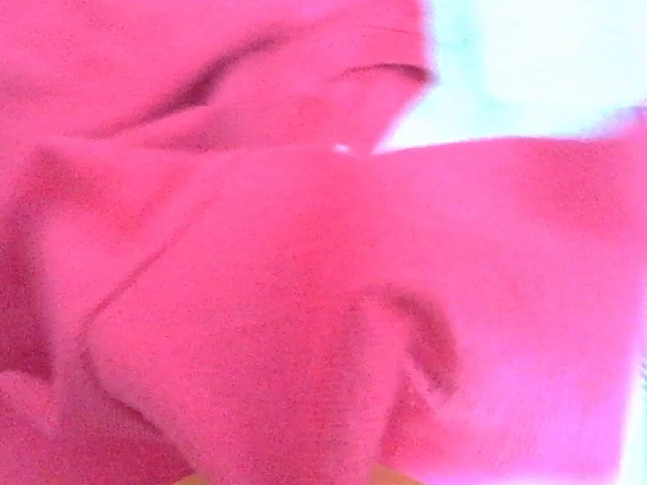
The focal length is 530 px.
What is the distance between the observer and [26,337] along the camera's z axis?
0.15 m

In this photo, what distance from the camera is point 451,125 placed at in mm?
327

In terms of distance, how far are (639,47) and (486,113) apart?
198mm

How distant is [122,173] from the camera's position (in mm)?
155

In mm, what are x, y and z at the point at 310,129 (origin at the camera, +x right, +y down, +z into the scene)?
(-6, -52, 246)

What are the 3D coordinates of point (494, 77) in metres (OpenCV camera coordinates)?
(0.109, -0.106, 0.351)

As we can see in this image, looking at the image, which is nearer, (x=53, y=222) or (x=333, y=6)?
(x=53, y=222)

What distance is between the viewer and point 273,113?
0.756 feet

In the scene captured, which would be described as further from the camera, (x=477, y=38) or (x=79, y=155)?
(x=477, y=38)

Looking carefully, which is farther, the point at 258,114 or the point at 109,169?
the point at 258,114

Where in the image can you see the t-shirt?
(273, 216)

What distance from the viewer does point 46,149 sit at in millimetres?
155

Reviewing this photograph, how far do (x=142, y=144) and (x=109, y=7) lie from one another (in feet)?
0.18

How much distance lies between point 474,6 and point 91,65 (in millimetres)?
253

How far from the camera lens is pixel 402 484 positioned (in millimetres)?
73

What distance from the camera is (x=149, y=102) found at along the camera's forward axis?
0.20m

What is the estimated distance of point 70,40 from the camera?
7.05 inches

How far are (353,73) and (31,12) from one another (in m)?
0.15
